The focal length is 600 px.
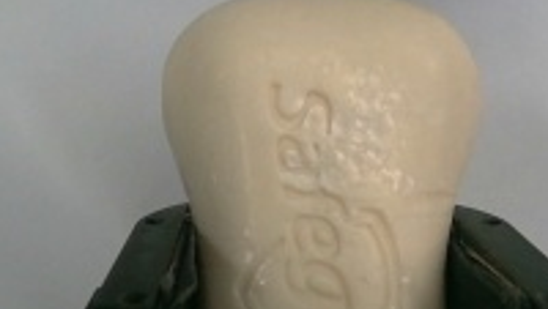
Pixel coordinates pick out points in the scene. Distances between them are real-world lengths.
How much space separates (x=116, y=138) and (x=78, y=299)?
0.048 metres

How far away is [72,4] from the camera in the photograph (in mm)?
183

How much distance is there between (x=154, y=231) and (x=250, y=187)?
0.020 m

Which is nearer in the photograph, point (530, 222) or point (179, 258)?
point (179, 258)

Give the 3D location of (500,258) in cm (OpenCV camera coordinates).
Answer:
(3.2, 1.5, 8.3)

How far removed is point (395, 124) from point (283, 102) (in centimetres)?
1.6

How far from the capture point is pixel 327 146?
8.2 cm

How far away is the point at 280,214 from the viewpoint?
0.082 m

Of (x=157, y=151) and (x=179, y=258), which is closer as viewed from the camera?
(x=179, y=258)

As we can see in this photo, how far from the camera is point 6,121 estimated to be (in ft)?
0.575

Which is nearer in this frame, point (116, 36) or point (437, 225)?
point (437, 225)

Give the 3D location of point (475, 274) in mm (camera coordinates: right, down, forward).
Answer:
(28, 17, 82)

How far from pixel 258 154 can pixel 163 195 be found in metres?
0.097

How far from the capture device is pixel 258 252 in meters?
0.081

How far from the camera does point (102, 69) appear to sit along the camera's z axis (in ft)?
0.590

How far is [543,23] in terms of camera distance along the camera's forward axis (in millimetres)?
192

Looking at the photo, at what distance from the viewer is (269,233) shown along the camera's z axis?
0.081 m

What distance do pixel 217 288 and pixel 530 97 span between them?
14.0cm

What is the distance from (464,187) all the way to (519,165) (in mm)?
19

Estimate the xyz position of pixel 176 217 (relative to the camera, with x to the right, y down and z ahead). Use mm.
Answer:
(-16, 11, 97)

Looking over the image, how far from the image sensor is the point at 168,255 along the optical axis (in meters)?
0.084
